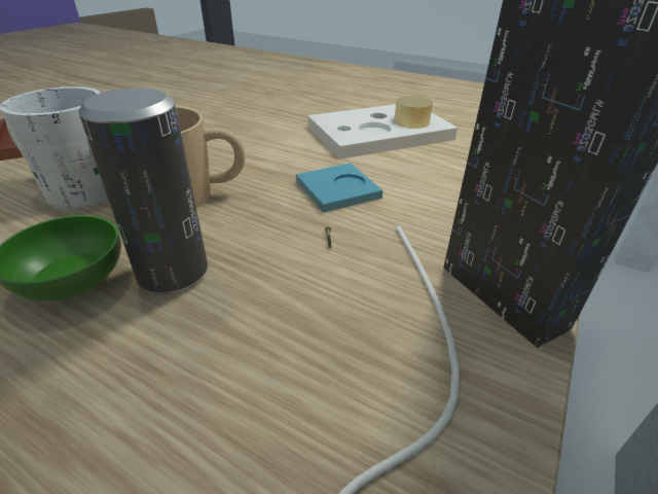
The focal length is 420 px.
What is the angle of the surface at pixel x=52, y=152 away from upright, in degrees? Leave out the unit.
2

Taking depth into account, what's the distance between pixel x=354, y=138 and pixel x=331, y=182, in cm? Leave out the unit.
10.3

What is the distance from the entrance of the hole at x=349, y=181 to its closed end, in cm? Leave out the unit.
0.4

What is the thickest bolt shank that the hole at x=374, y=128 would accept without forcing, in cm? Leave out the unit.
4.2

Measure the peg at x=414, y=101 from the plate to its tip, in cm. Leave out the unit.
2.7

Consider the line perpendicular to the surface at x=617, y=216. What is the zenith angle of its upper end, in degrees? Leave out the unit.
90

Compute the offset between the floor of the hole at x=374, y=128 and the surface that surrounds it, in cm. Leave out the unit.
0.7

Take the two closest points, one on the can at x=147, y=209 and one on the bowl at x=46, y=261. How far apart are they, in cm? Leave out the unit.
0.6

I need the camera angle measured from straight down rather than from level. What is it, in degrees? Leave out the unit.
53

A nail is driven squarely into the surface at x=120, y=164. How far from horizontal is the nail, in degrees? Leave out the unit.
0

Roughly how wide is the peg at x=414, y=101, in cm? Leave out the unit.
4.6

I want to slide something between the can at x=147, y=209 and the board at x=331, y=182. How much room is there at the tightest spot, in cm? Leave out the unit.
12.1

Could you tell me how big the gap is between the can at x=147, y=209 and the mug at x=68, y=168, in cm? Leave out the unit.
11.8

